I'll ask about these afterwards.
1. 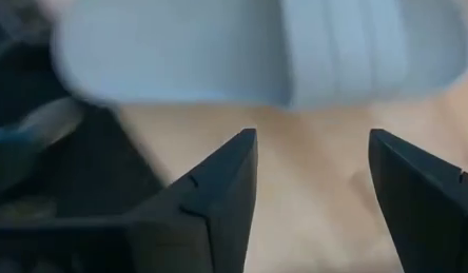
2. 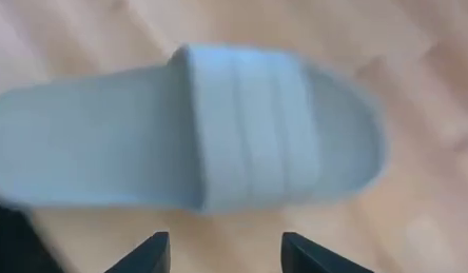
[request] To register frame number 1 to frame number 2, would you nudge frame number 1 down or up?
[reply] down
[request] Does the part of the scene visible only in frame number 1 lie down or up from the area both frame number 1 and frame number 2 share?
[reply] down
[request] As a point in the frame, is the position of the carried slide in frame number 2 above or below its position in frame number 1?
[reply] below
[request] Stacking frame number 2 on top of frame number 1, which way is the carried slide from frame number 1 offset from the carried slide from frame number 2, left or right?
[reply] right
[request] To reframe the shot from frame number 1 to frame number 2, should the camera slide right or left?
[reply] right
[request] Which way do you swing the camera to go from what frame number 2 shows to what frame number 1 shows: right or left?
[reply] left
